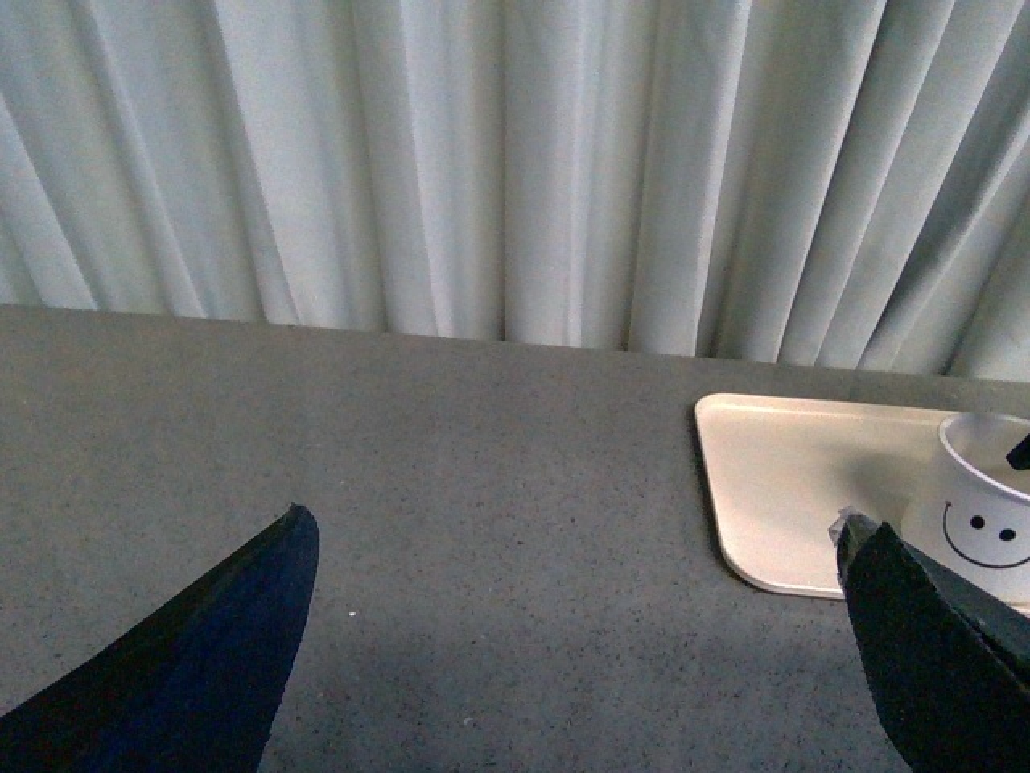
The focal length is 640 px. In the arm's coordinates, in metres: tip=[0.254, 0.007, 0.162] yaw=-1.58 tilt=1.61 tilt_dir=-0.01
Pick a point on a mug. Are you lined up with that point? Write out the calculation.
Mug: at (968, 516)
Going straight down, the gripper lands: below the picture
Offset right in the picture ≈ 0.260 m
Offset up in the picture ≈ 0.214 m
Picture right, in the arm's axes = (cos(yaw), sin(yaw)) = (cos(-1.58), sin(-1.58)) = (-0.009, -1.000)
Picture up, in the arm's axes = (-sin(yaw), cos(yaw)) = (1.000, -0.009)
Move = offset right · picture right + offset up · picture up = 0.260 · (-0.009, -1.000) + 0.214 · (1.000, -0.009) = (0.212, -0.262) m
Goal = tip + move = (0.254, 0.007) + (0.212, -0.262) = (0.466, -0.255) m
Distance to move = √(0.212² + (-0.262)²) = 0.337 m
Lined up (within 0.02 m)? 0.337 ≥ 0.02, so no
